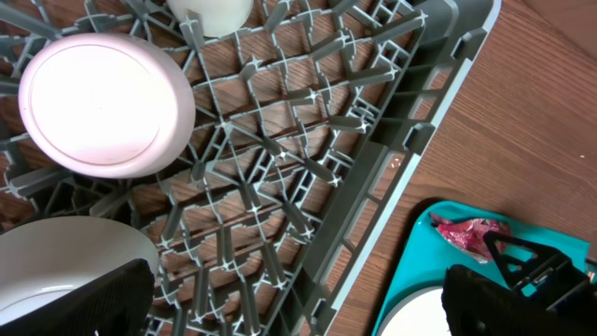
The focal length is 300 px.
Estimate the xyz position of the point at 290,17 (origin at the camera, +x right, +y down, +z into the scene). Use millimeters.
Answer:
(-9, -158, 315)

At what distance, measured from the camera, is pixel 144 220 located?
312mm

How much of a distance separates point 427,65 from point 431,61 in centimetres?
1.4

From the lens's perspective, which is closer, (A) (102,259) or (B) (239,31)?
(A) (102,259)

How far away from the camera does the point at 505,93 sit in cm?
41.5

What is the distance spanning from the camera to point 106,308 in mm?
73

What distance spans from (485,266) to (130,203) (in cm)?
49.1

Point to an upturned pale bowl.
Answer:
(103, 102)

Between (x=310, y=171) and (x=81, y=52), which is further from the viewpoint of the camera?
(x=310, y=171)

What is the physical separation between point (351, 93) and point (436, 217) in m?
0.203

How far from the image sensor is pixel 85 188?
0.280 m

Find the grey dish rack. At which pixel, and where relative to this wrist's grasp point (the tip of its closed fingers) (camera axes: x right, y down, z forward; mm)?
[280,168], offset (-21, -34, 245)

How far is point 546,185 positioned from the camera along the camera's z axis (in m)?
0.467

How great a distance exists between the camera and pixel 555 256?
0.320 m

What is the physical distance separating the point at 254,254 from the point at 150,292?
259 mm

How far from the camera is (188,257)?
33.3cm

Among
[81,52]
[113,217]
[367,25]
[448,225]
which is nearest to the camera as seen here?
[81,52]

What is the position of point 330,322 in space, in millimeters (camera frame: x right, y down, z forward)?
(29, 141, 276)

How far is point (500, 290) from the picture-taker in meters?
0.074
